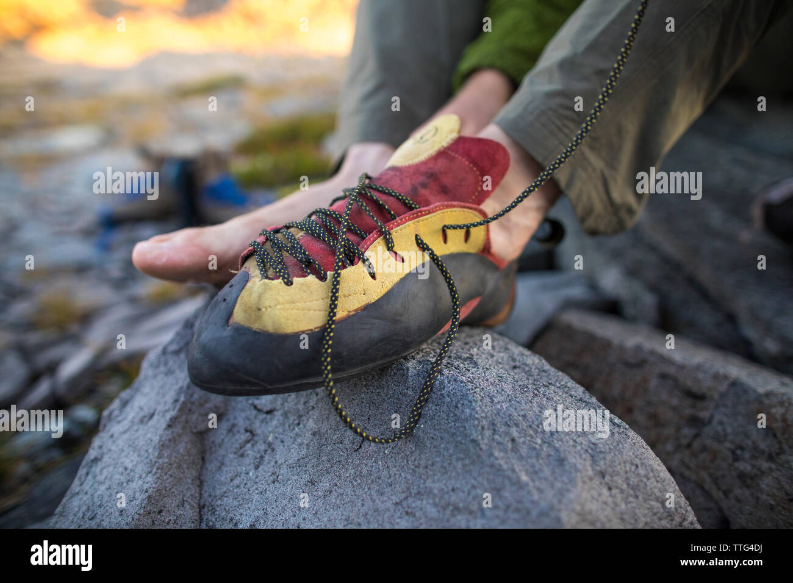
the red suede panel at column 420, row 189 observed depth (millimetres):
360
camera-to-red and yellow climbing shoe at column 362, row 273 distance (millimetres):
308
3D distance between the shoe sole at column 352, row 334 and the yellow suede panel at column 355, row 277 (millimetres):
34
